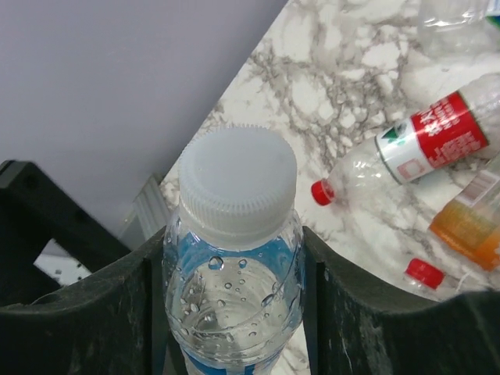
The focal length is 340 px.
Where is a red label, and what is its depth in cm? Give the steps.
Position in the image: (450, 134)
Edges: (432, 104), (461, 157)
Apparent size = √((461 − 432)² + (157 − 104)²) = 60 px
Real size ≈ 6.1 cm
Distance = focal length × real size ÷ apparent size = 340 × 6.1 ÷ 60 = 34.6 cm
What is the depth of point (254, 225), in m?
0.103
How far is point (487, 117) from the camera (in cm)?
30.5
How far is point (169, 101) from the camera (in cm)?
70.1
